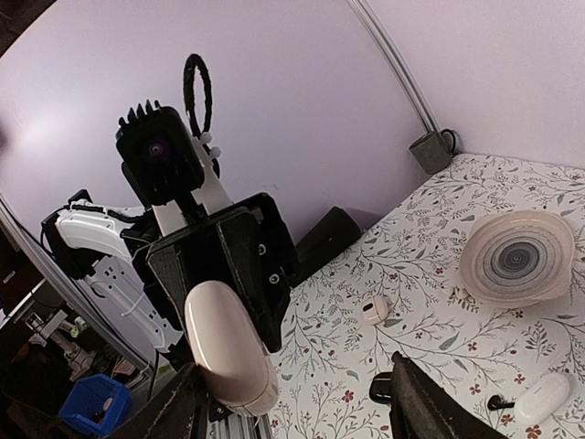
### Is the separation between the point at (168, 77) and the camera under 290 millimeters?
No.

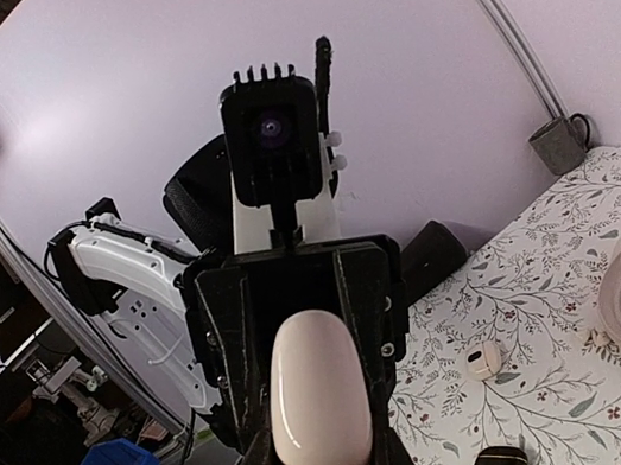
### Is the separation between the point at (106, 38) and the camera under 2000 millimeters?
Yes.

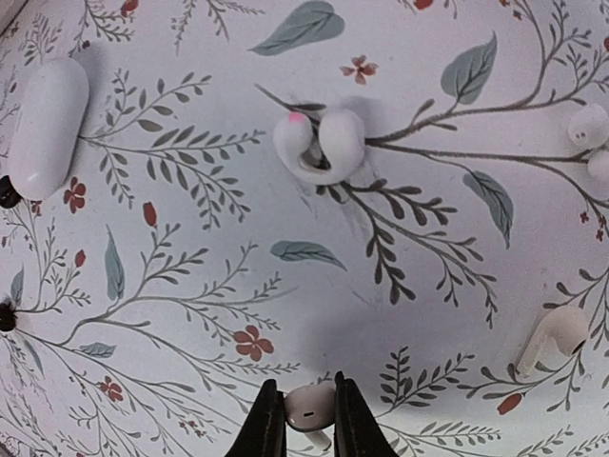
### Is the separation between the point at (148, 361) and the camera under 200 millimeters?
Yes.

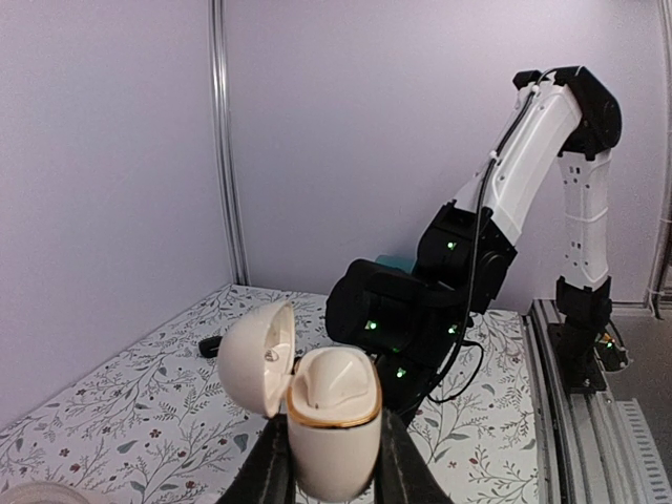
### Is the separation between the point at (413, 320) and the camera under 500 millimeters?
Yes.

